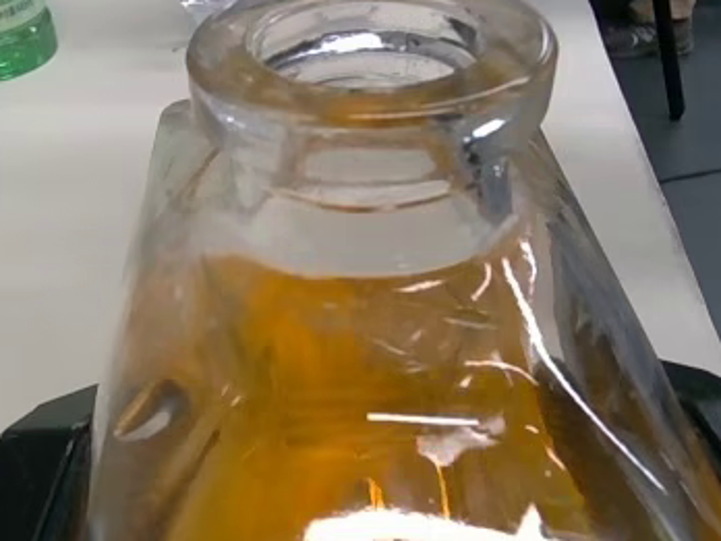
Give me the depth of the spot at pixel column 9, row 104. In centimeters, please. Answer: Approximately 35.7 cm.
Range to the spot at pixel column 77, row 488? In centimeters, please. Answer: It's roughly 6.5 cm from the lens.
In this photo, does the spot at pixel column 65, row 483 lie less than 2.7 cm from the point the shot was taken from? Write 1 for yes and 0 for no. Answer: 0
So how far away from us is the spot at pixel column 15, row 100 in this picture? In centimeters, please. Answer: Depth: 36.1 cm.
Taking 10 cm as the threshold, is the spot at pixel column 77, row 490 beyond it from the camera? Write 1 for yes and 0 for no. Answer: 0
